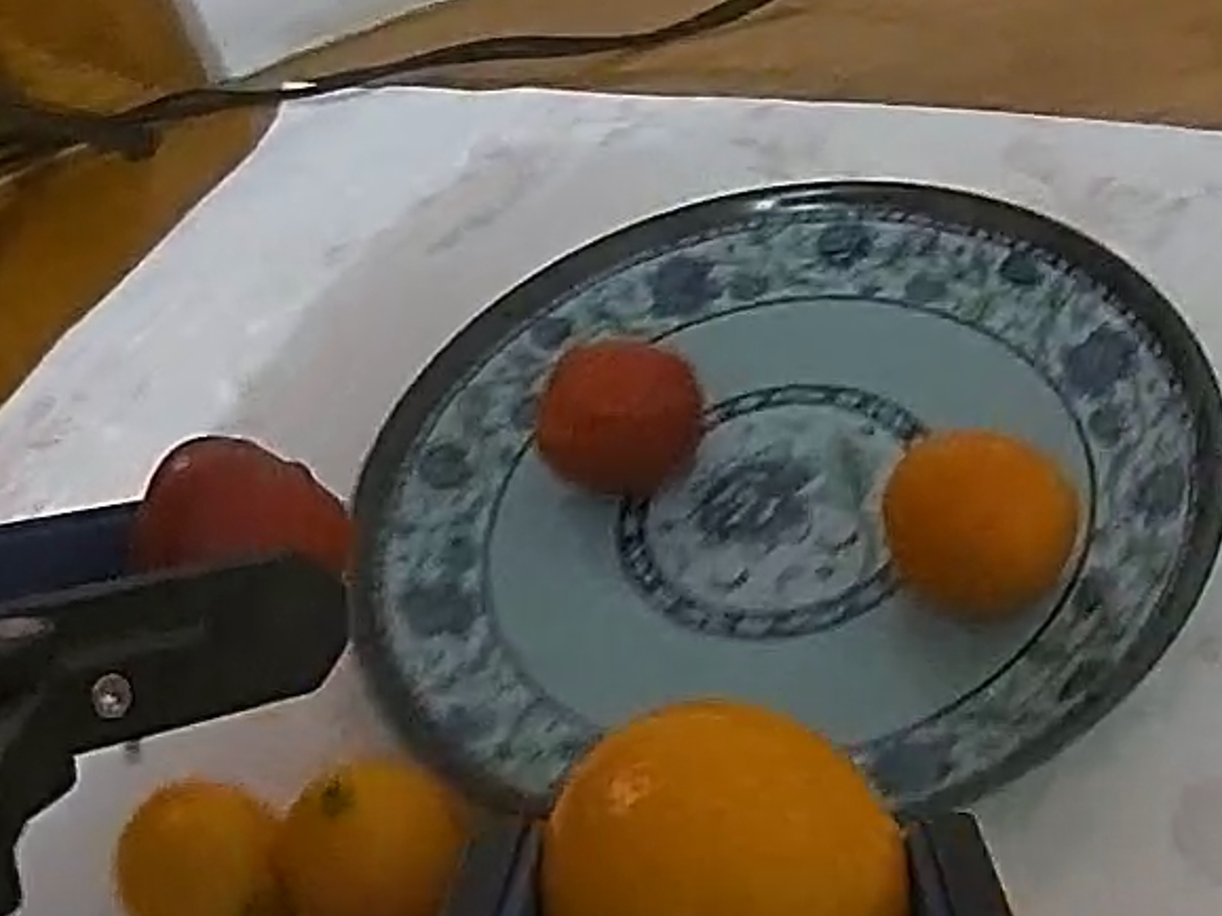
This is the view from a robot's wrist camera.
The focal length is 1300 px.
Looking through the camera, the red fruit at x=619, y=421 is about 0.250 metres away.
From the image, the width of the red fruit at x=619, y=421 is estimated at 0.032 metres.
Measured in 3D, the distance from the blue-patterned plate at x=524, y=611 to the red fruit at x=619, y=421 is 0.042 metres.
